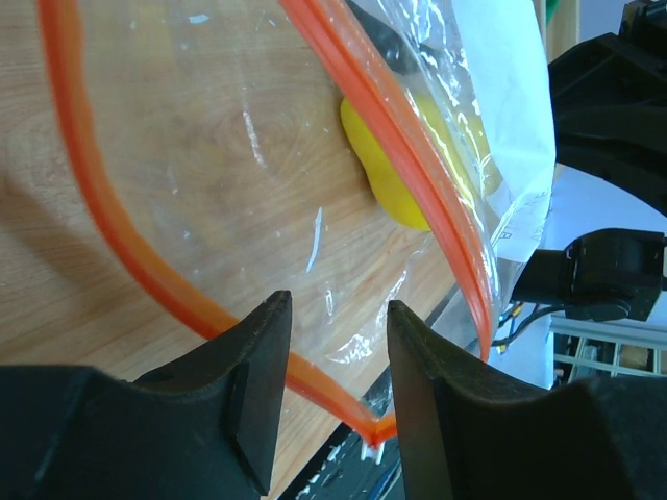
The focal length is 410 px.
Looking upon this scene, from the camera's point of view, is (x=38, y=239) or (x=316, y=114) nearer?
(x=38, y=239)

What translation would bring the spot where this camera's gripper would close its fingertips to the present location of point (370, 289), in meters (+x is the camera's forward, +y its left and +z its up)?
(0.104, -0.020, -0.003)

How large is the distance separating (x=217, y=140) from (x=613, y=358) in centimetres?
503.6

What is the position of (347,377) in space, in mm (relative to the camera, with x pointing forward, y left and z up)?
(240, -5, -73)

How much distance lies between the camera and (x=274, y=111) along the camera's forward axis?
17.9 cm

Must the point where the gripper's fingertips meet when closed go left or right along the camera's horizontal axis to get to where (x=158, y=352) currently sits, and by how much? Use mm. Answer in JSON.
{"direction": "left", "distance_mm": 63}

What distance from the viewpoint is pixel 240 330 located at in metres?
0.10

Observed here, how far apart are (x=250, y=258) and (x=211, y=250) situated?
2.0 cm

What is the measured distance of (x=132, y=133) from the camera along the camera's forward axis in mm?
130

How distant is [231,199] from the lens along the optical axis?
0.16m

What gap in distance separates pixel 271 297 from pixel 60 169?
0.07 meters

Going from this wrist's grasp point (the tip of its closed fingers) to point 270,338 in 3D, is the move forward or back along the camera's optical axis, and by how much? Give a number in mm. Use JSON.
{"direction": "back", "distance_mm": 44}

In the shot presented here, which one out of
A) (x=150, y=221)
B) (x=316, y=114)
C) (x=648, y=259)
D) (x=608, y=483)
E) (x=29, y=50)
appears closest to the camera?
(x=608, y=483)

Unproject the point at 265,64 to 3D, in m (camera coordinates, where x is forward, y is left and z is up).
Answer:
(0.172, 0.032, 0.081)

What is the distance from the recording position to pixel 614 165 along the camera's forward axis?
8.37 inches

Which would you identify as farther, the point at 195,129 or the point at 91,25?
the point at 195,129

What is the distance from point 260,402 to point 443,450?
45 millimetres

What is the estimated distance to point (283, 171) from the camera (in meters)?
0.19

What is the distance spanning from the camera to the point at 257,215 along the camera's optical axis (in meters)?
0.18

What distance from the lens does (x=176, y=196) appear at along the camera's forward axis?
0.14 meters

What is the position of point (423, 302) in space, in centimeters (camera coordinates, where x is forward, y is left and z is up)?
(31.9, -6.6, -3.8)

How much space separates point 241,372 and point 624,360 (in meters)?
5.03

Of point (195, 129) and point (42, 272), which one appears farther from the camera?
point (195, 129)

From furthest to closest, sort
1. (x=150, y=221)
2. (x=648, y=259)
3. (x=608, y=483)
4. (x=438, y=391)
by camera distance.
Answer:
(x=648, y=259) → (x=150, y=221) → (x=438, y=391) → (x=608, y=483)

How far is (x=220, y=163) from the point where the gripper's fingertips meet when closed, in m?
0.07

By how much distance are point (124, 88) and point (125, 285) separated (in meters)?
0.06

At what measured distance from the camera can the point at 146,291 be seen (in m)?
0.14
